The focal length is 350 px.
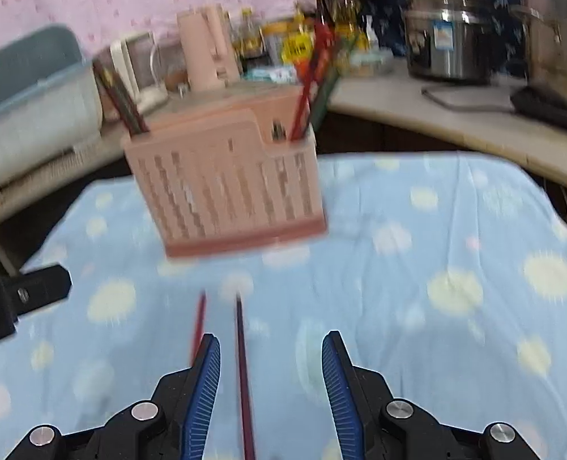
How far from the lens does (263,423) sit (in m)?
0.214

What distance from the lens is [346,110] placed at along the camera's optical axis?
2.315 feet

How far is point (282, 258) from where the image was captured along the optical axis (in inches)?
14.08

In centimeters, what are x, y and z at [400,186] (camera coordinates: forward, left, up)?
(42.2, -14.6, 5.6)

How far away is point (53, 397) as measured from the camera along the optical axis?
242 mm

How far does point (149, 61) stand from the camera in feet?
2.718

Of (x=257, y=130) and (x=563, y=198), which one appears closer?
(x=257, y=130)

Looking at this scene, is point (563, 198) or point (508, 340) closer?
point (508, 340)

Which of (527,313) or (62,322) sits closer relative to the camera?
(527,313)

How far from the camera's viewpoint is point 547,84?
1.663 ft

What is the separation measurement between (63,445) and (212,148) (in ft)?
0.945

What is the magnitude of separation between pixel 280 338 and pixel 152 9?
103.3 cm

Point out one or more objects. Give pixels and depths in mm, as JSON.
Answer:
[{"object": "darker maroon chopstick", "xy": [249, 443], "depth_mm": 201}]

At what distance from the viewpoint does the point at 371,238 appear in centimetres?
35.9

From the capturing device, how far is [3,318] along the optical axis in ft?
0.280

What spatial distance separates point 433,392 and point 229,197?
25.7 centimetres

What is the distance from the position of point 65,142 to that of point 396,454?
2.695ft

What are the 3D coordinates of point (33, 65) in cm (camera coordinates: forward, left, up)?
(66.1, 63.1, 44.2)
